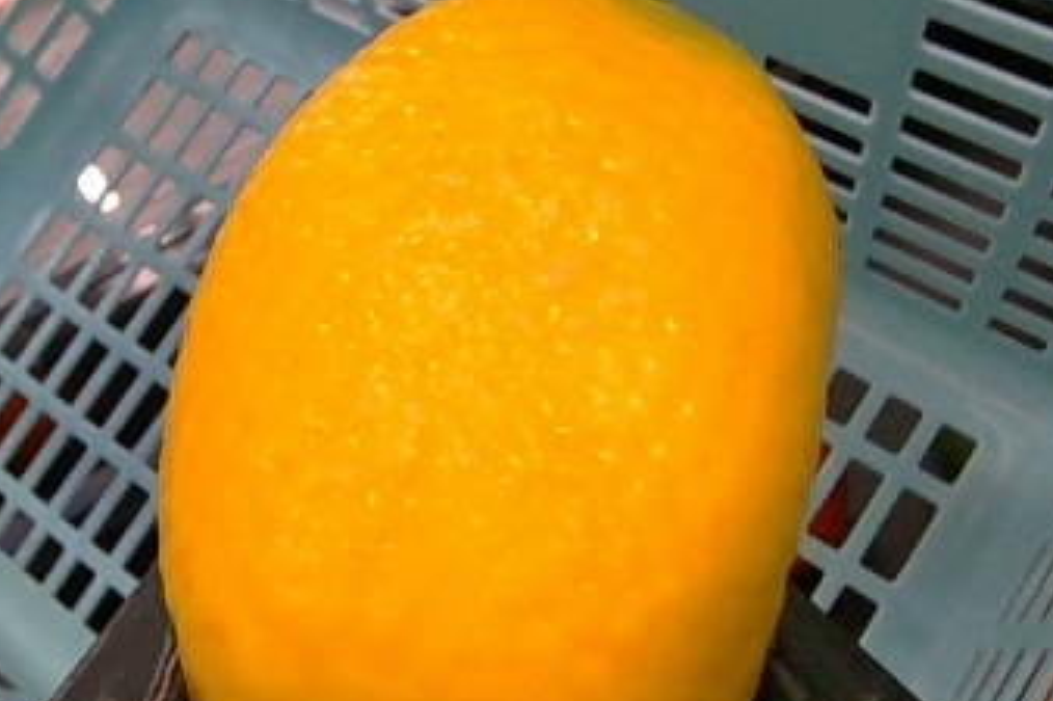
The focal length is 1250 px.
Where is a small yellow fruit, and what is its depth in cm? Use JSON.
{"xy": [490, 447], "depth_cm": 7.2}
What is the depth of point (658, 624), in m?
0.072
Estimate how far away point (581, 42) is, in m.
0.086
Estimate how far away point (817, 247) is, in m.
0.084
